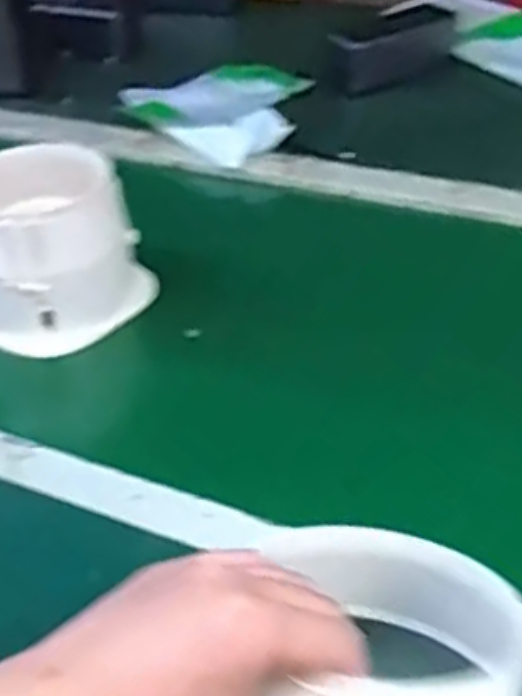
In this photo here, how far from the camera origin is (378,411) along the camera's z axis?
75.7 centimetres

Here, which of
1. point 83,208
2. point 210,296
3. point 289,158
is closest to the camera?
point 83,208

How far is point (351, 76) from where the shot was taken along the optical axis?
3.366 feet

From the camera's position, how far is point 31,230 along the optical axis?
657 mm

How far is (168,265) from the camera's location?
72.0 centimetres

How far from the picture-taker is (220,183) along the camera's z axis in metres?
0.877

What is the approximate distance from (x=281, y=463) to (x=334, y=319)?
0.115m

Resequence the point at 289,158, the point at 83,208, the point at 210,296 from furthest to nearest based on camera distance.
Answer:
the point at 289,158 > the point at 210,296 > the point at 83,208

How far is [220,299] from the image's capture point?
72.6 centimetres

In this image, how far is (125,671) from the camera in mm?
291

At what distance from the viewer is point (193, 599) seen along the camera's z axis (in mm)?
301

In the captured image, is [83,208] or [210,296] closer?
[83,208]

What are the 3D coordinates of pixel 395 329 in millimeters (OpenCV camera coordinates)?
(98, -11, 759)

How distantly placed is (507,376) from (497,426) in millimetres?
38

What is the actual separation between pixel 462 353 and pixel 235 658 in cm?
50.0

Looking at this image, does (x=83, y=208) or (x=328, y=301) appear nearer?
(x=83, y=208)

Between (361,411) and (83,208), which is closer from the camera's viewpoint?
(83,208)

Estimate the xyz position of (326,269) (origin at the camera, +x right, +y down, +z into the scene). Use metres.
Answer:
(0.046, -0.055, 0.748)

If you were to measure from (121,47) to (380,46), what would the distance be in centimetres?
27.6

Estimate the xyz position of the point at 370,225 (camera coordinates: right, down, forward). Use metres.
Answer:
(0.076, -0.085, 0.749)

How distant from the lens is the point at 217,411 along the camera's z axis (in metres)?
0.742

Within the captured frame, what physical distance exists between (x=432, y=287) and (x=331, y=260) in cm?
7.7

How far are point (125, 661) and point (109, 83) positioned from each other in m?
0.885
